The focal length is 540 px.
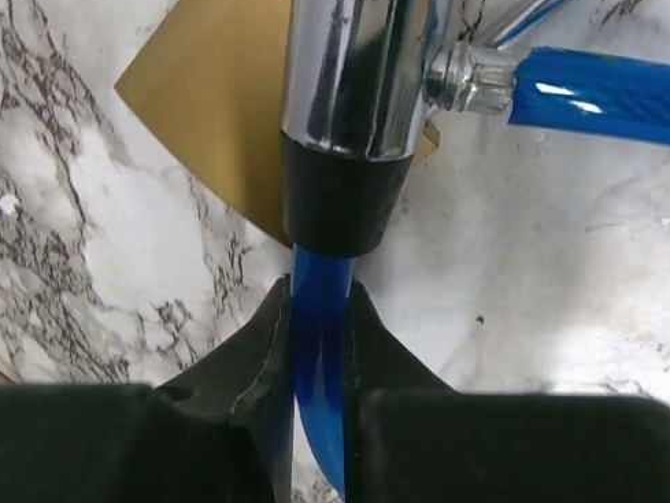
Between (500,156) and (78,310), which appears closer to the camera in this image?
(500,156)

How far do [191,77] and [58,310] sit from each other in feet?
0.37

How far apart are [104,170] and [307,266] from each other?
7.5 centimetres

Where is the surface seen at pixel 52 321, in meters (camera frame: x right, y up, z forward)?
(-0.098, -0.024, 0.189)

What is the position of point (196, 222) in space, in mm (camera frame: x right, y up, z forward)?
(-39, 8, 151)

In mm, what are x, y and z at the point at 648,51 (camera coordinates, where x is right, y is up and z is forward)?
(63, 40, 103)

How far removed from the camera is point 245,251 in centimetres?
15.4

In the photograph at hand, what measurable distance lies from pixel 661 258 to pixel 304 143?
99mm

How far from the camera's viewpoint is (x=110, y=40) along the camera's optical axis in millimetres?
123

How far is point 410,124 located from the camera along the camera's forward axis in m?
0.08

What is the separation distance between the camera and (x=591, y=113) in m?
0.08

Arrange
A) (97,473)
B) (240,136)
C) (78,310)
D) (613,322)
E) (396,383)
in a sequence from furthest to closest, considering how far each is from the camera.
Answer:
1. (78,310)
2. (613,322)
3. (240,136)
4. (396,383)
5. (97,473)

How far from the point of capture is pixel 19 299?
18.5 centimetres

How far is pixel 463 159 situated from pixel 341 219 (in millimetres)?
47

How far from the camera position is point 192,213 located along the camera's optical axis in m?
0.15

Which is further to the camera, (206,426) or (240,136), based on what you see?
(240,136)

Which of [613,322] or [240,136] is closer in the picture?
[240,136]

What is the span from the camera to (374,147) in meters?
0.08

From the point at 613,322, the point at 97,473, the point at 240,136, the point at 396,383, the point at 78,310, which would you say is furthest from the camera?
the point at 78,310

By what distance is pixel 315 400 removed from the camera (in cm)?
11.8

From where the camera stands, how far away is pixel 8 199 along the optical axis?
159 mm

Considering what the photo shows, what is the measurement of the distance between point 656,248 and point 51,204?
0.17 metres
